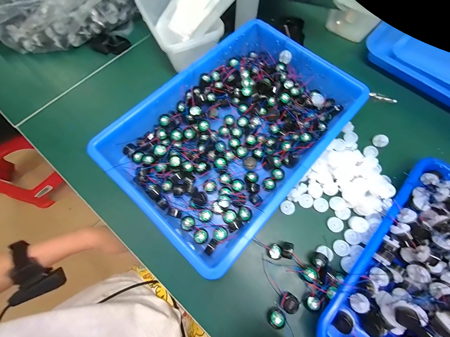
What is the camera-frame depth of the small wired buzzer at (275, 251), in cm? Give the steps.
Edges: (274, 243), (274, 260)
Physical size across the line of sight ≈ 2.4 cm
Apparent size = 260 − 243 = 17 px
Focal length ≈ 190 px
Distance from the camera = focal length × physical size ÷ apparent size = 190 × 2.4 ÷ 17 = 26.8 cm
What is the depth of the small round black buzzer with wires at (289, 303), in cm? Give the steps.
Edges: (280, 295), (296, 311)
Physical size across the line of sight ≈ 3.0 cm
Apparent size = √((296 − 280)² + (311 − 295)²) = 23 px
Distance from the camera = focal length × physical size ÷ apparent size = 190 × 3.0 ÷ 23 = 24.8 cm
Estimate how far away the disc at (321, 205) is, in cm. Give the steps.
Edges: (313, 204), (328, 204)
Physical size across the line of sight ≈ 2.4 cm
Apparent size = 328 − 313 = 15 px
Distance from the camera = focal length × physical size ÷ apparent size = 190 × 2.4 ÷ 15 = 30.4 cm
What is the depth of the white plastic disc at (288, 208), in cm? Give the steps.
Edges: (279, 207), (295, 207)
Physical size across the line of sight ≈ 2.4 cm
Apparent size = 295 − 279 = 16 px
Distance from the camera = focal length × physical size ÷ apparent size = 190 × 2.4 ÷ 16 = 28.5 cm
